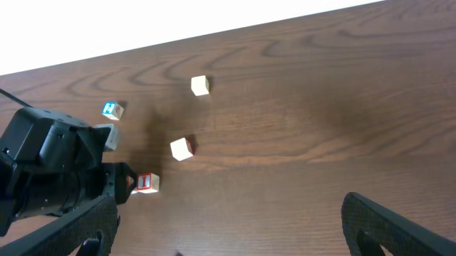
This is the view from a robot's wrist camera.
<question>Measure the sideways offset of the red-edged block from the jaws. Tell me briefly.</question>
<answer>From here, 14.1 centimeters to the left.</answer>
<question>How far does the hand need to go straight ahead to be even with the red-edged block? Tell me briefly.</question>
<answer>About 26.4 centimeters.</answer>
